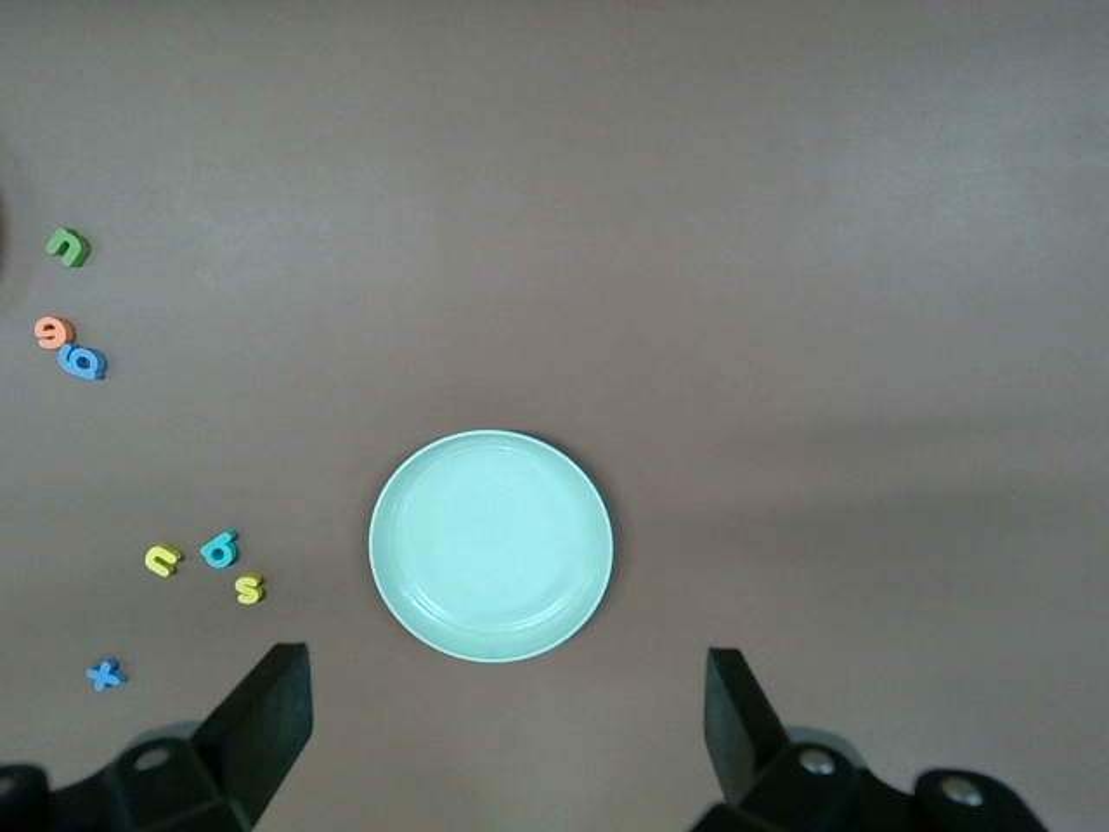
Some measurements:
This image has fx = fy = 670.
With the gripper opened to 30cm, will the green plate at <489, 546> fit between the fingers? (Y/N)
Y
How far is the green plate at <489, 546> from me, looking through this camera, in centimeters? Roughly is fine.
Its depth is about 57cm.
